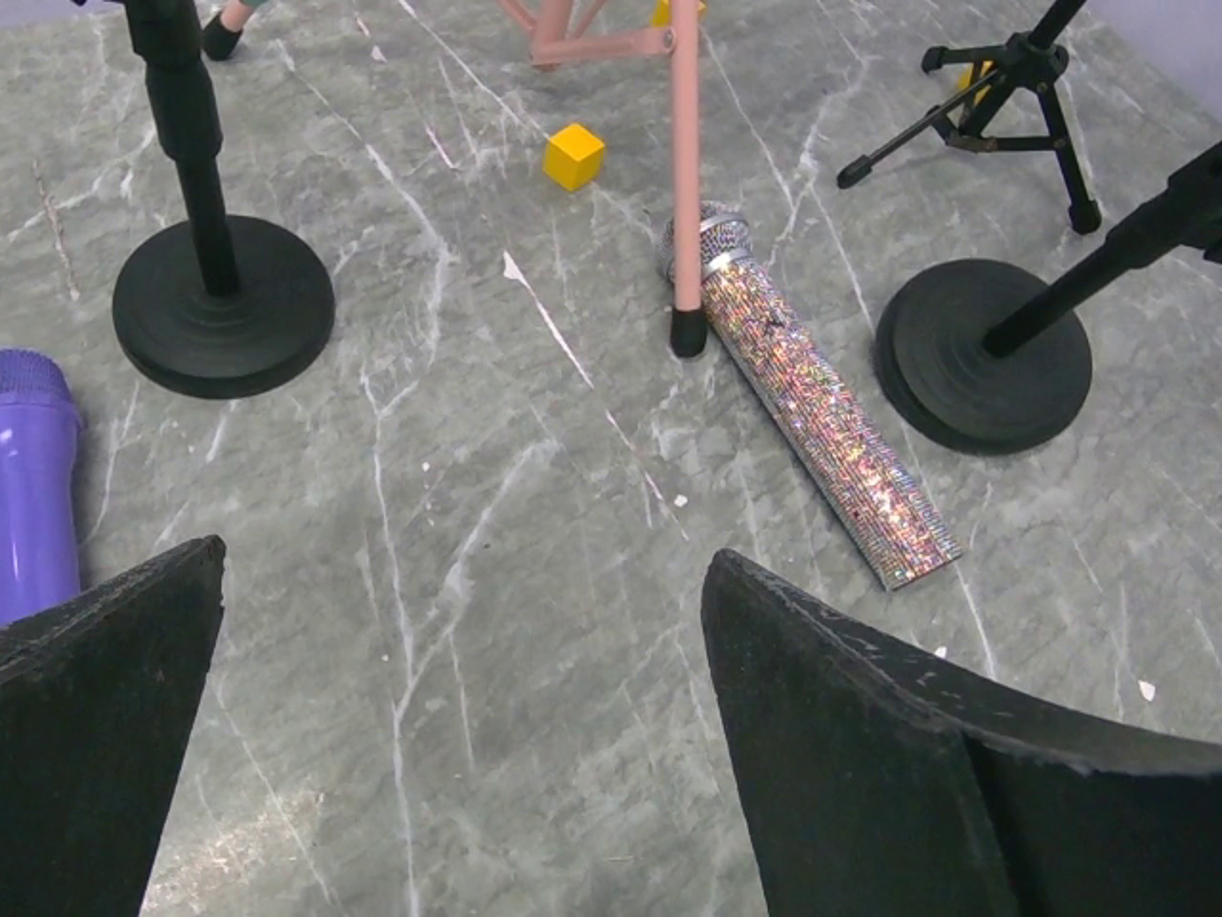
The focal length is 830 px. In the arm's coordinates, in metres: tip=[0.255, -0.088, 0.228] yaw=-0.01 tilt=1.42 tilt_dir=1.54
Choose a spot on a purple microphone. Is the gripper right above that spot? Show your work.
Purple microphone: at (16, 421)
Going straight down, the gripper lands at: (409, 772)
Gap right in the picture ≈ -0.173 m
Gap up in the picture ≈ 0.123 m
Picture right, in the arm's axes = (cos(yaw), sin(yaw)) = (cos(-0.01), sin(-0.01)) = (1.000, -0.010)
Picture up, in the arm's axes = (-sin(yaw), cos(yaw)) = (0.010, 1.000)
Move = gap right · picture right + gap up · picture up = -0.173 · (1.000, -0.010) + 0.123 · (0.010, 1.000) = (-0.172, 0.125) m
Target = tip + move = (0.255, -0.088) + (-0.172, 0.125) = (0.083, 0.037) m
Length of the move = √((-0.172)² + 0.125²) = 0.213 m
Lined up (within 0.02 m)? 0.213 ≥ 0.02, so no
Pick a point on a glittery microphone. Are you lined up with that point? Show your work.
Glittery microphone: at (863, 482)
Going straight down, the gripper lands at: (409, 772)
Gap right in the picture ≈ 0.208 m
Gap up in the picture ≈ 0.134 m
Picture right, in the arm's axes = (cos(yaw), sin(yaw)) = (cos(-0.01), sin(-0.01)) = (1.000, -0.010)
Picture up, in the arm's axes = (-sin(yaw), cos(yaw)) = (0.010, 1.000)
Move = gap right · picture right + gap up · picture up = 0.208 · (1.000, -0.010) + 0.134 · (0.010, 1.000) = (0.209, 0.132) m
Target = tip + move = (0.255, -0.088) + (0.209, 0.132) = (0.464, 0.044) m
Length of the move = √(0.209² + 0.132²) = 0.247 m
Lined up (within 0.02 m)? 0.247 ≥ 0.02, so no
